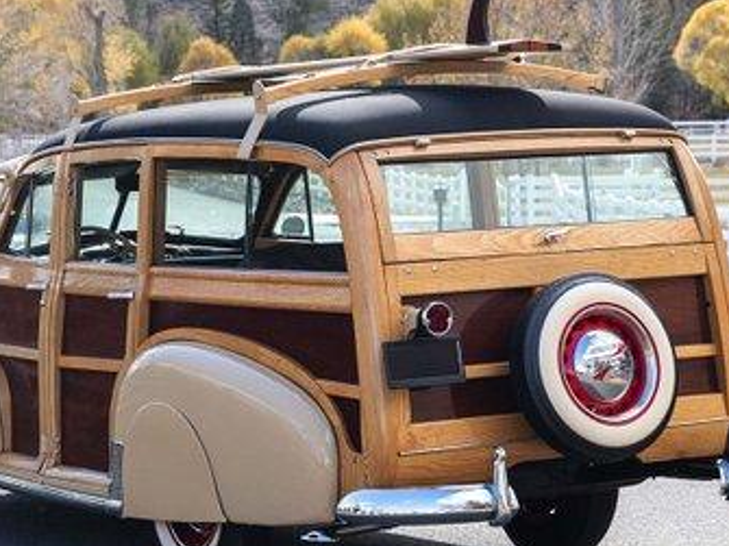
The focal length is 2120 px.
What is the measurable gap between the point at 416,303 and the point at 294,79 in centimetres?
138

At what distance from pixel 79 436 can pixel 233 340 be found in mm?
1091

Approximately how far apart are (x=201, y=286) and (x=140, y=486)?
2.66 ft

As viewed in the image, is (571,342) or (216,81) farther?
(216,81)

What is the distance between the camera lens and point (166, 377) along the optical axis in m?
8.03

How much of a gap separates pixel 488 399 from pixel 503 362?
149 mm

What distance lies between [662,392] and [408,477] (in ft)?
3.30

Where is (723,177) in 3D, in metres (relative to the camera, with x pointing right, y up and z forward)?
(10.28, 2.74, 61.21)

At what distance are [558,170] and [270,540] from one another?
6.07 feet

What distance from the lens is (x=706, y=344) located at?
823 cm

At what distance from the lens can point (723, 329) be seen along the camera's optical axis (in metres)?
8.26

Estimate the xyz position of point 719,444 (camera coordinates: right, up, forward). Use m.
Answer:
(1.36, -0.66, 8.19)

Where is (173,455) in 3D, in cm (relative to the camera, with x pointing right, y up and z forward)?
(-72, -69, 800)

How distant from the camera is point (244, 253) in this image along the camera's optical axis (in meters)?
8.27

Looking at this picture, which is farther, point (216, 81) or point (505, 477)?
point (216, 81)

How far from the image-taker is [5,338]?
935cm

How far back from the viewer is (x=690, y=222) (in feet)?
27.4

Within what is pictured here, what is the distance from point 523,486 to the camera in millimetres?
7679

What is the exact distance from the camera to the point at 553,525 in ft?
29.8

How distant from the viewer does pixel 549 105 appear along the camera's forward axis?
27.0 ft
